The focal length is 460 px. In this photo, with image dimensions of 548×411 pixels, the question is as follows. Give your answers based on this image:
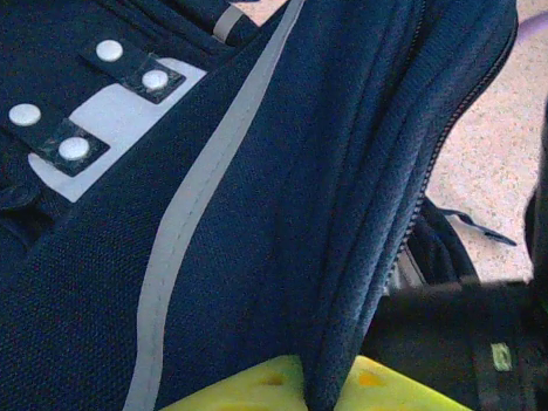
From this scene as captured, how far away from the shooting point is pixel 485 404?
0.130m

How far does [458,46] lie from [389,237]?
0.039 meters

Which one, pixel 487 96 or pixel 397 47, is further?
pixel 487 96

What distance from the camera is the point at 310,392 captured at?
0.071m

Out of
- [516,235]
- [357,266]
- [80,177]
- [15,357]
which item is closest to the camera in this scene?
[357,266]

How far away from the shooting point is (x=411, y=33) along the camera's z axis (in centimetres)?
9.2

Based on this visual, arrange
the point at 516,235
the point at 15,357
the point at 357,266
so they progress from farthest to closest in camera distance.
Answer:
the point at 516,235, the point at 15,357, the point at 357,266

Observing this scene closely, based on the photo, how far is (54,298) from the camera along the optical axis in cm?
15.2

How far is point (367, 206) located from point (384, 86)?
0.088 ft

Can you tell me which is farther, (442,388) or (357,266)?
(442,388)

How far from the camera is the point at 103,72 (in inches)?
10.31

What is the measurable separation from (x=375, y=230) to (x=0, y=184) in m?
0.208

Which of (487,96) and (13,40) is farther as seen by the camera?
(487,96)

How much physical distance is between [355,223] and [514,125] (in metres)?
0.451

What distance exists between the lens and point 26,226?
0.219m

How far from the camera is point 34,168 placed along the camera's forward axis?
0.228m

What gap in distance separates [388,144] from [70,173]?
0.623 feet

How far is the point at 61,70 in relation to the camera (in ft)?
0.849

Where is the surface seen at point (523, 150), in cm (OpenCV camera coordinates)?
(25.4, -5.6, 44.2)

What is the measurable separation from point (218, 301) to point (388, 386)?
66 millimetres

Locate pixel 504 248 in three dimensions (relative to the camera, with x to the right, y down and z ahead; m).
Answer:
(0.205, 0.038, 0.388)

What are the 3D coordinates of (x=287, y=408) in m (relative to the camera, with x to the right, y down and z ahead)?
(0.002, 0.031, 0.068)

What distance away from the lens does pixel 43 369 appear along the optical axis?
0.467 ft
